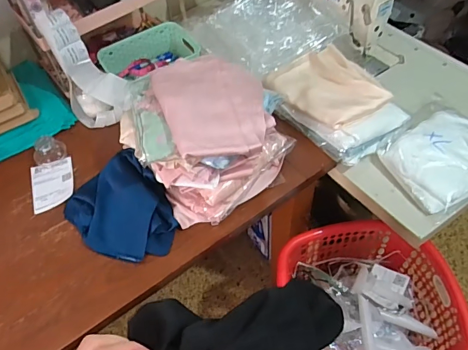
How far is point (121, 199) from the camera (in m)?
0.845
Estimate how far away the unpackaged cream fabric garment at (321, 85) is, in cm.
99.9
